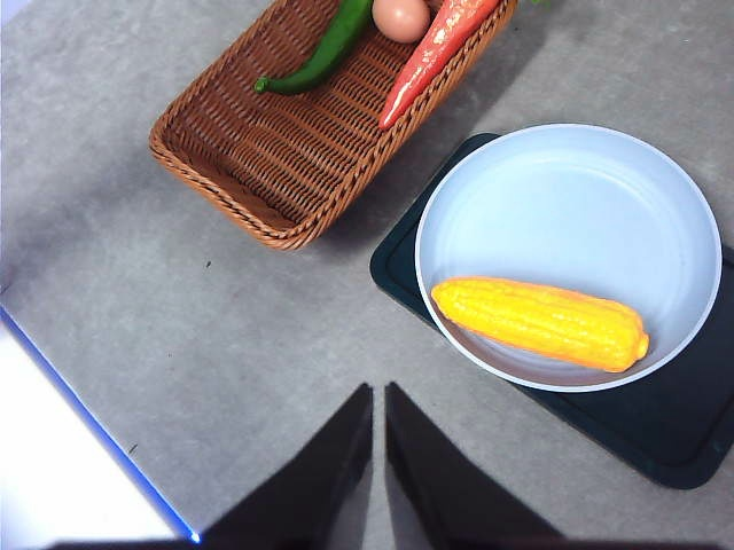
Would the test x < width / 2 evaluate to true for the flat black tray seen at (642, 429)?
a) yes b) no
b)
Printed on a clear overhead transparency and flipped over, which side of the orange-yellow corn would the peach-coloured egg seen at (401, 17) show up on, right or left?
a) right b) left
a)
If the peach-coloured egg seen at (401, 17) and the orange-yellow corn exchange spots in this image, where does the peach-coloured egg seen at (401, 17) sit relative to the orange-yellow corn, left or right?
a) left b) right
b)
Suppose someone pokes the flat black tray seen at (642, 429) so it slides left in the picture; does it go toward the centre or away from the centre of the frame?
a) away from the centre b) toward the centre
b)
